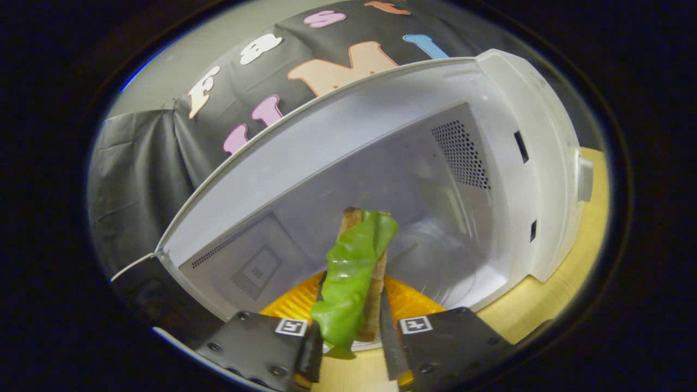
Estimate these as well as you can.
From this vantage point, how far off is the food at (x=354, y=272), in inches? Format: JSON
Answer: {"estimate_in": 3.8}
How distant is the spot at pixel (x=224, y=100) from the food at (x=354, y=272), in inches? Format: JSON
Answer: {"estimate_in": 32.2}
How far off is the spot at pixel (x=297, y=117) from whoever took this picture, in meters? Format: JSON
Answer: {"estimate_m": 0.061}
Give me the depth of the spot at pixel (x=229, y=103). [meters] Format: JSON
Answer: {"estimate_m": 0.463}
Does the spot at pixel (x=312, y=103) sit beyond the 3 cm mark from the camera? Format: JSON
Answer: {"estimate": true}
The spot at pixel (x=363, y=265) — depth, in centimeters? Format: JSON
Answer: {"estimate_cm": 9.9}
